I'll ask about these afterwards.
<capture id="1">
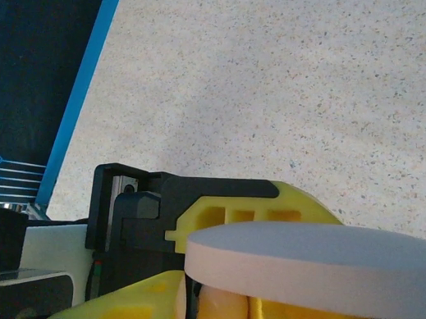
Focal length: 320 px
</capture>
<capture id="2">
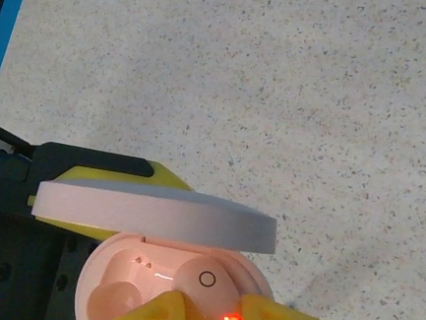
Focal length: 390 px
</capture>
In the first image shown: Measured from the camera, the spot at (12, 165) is 654 mm away.
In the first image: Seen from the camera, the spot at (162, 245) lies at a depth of 107 mm.
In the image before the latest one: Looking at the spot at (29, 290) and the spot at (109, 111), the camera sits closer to the spot at (29, 290).
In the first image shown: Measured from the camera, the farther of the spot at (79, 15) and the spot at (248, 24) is the spot at (79, 15).
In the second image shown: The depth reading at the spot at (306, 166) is 323 mm.
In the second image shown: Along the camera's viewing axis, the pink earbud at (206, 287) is 90 mm out.
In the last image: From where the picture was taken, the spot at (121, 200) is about 75 mm away.
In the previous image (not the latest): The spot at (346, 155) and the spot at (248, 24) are 222 mm apart.
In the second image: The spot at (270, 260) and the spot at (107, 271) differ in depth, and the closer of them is the spot at (107, 271).
